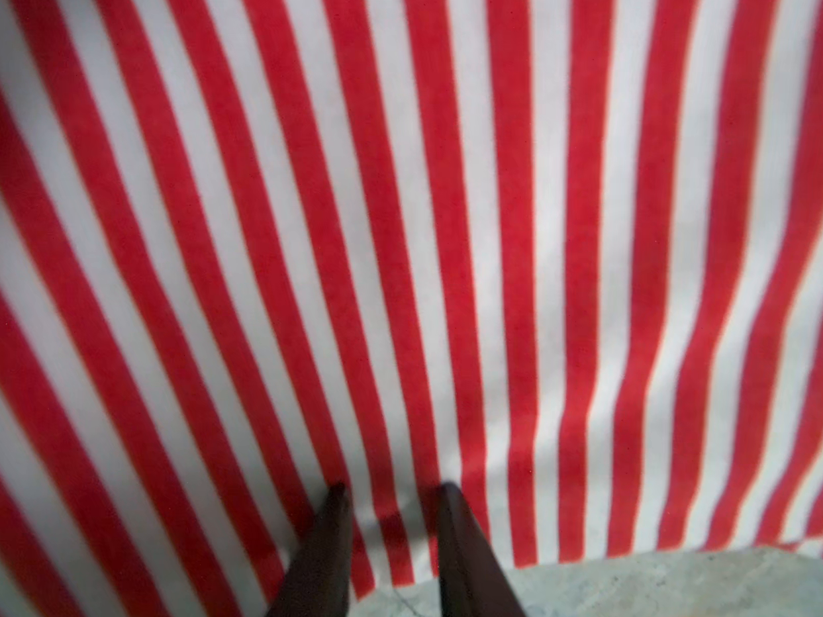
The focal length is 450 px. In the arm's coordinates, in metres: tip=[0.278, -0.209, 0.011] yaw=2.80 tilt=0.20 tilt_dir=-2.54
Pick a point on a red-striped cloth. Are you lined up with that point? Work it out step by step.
Red-striped cloth: pixel (390, 165)
Where the gripper would land: (383, 493)
Gap right in the image ≈ 0.002 m
Gap up in the image ≈ 0.067 m
Image right, in the arm's axes = (cos(yaw), sin(yaw)) = (cos(2.80), sin(2.80)) = (-0.942, 0.335)
Image up, in the arm's axes = (-sin(yaw), cos(yaw)) = (-0.335, -0.942)
Move = gap right · image right + gap up · image up = 0.002 · (-0.942, 0.335) + 0.067 · (-0.335, -0.942) = (-0.024, -0.062) m
New position = tip + move = (0.278, -0.209) + (-0.024, -0.062) = (0.254, -0.271) m
Length of the move = √((-0.024)² + (-0.062)²) = 0.066 m
Lined up (within 0.02 m)? 0.066 ≥ 0.02, so no
